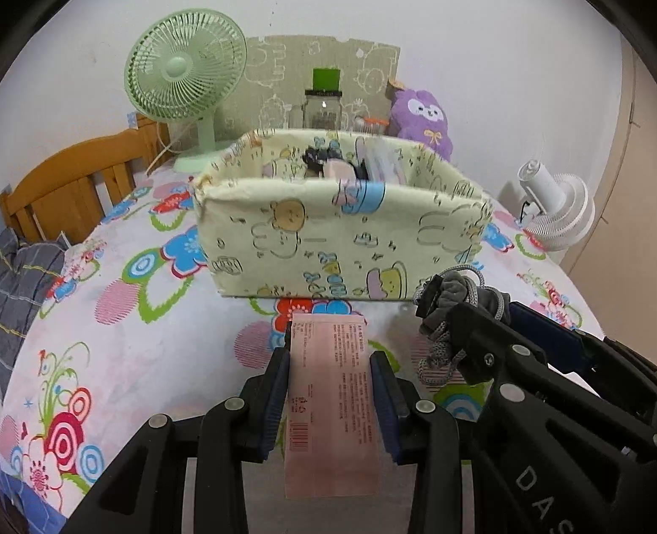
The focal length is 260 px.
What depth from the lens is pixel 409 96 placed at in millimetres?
485

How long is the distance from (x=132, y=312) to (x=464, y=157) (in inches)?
32.26

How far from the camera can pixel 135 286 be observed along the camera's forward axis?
0.199m

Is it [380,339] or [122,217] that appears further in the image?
[122,217]

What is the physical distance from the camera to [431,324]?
0.413 feet

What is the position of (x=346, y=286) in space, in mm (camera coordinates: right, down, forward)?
(13, 14, 187)

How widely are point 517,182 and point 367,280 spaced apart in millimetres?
872

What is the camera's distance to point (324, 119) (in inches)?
17.13

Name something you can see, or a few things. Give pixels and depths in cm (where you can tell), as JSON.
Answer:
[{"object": "pale yellow fabric box", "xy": [325, 243], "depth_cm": 16.1}, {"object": "flat pink packet", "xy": [331, 399], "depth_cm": 10.1}, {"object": "green desk fan", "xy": [185, 65]}, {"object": "purple plush toy", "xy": [422, 116], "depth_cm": 47.0}, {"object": "glass jar", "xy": [323, 112]}, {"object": "wooden chair", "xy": [71, 184]}]

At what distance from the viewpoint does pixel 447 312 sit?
11.7cm

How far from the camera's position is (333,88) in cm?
40.9

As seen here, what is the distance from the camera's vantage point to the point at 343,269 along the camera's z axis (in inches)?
6.94

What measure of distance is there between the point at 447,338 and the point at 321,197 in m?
0.097

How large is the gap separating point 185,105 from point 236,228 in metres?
0.347

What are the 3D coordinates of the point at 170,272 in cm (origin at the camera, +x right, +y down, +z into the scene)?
(-15.1, 0.2, 21.6)

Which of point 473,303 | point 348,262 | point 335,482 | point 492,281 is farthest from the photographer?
point 492,281

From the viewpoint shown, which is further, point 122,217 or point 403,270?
point 122,217

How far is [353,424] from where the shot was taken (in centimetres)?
9.4
